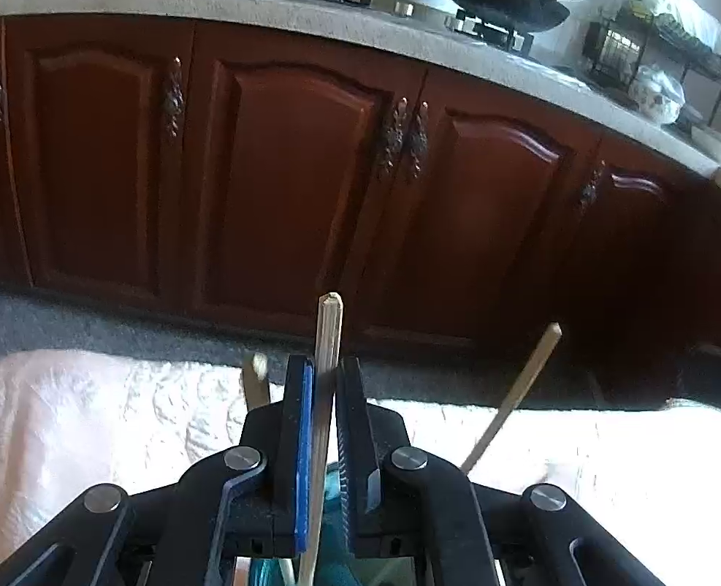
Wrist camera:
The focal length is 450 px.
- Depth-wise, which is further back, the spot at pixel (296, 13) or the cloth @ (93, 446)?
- The spot at pixel (296, 13), I'd say.
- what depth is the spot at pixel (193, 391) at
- The depth is 30.7 cm.
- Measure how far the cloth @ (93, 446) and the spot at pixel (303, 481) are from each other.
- Roughly 25.8 cm in a straight line.
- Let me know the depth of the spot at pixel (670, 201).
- Somewhere near 89.6 cm.
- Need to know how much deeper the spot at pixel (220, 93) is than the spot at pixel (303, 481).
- It's 61.6 cm deeper.
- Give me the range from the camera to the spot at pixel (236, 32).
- About 62.8 cm.
